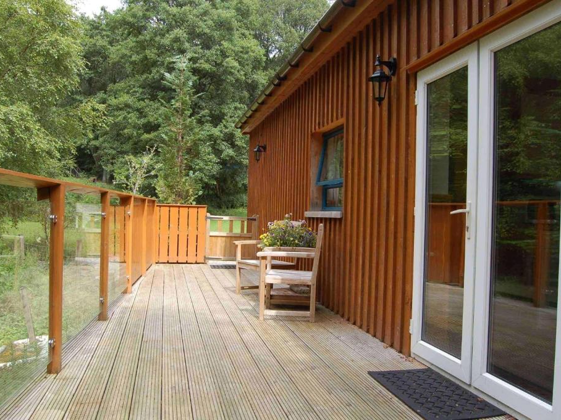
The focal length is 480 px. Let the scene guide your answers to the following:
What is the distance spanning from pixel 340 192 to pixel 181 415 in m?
3.19

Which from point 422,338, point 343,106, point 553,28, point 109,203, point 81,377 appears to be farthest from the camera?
point 343,106

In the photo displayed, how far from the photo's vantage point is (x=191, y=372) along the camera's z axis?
9.10 ft

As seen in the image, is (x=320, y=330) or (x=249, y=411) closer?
(x=249, y=411)

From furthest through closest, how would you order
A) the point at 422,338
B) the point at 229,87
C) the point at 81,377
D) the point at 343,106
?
the point at 229,87 > the point at 343,106 > the point at 422,338 > the point at 81,377

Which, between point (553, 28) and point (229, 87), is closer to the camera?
point (553, 28)

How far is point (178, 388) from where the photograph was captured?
2507mm

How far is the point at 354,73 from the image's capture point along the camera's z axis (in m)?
4.28

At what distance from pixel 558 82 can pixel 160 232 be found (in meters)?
7.14

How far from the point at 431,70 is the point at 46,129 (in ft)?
38.4

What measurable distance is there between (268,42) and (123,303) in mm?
24455

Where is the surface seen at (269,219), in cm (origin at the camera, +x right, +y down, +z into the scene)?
(-17, 15, 760)

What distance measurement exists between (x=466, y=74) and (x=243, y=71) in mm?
20537

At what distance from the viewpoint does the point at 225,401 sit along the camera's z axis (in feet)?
7.70

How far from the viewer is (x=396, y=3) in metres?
3.49

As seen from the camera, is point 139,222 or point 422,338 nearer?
point 422,338

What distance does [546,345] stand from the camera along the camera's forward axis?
2.06 m

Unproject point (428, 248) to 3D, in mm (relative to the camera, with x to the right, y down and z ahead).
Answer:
(927, 240, 3018)

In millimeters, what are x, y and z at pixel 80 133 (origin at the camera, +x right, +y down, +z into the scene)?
(-5856, -2244, 13972)

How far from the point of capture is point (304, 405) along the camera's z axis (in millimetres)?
2328

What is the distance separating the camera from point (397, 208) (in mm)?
3406

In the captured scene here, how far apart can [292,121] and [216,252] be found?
3573 mm

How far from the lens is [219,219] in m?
9.31
